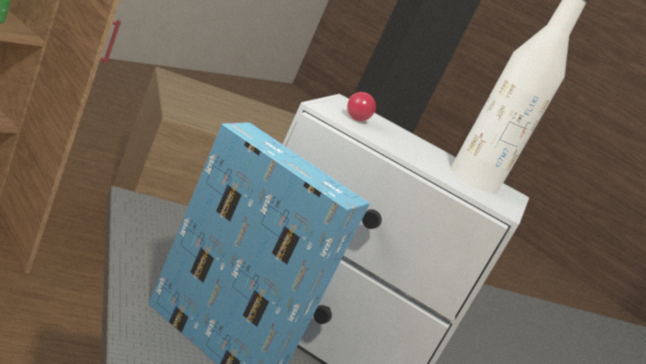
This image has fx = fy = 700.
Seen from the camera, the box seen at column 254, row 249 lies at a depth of 35.1 inches.
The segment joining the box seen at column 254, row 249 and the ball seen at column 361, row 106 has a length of 10.5 inches.
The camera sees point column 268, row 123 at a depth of 97.1 inches.
